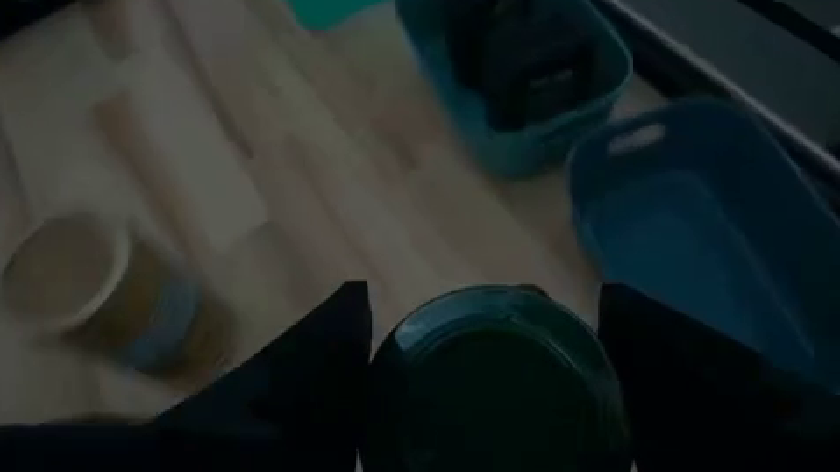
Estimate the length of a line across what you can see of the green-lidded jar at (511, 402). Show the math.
Actual span ≈ 3.9 cm
Edge pixels: (369, 402), (621, 402)
Span in the image = 621 − 369 = 252 px
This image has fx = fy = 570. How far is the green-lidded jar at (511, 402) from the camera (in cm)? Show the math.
Distance = focal length × actual span / span in the image = 570 × 3.9 / 252 = 8.8 cm
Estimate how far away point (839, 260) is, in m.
0.27
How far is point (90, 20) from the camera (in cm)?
48.6
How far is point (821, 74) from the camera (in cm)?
136.8
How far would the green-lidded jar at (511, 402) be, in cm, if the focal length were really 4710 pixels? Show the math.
Distance = focal length × actual span / span in the image = 4710 × 3.9 / 252 = 72.9 cm
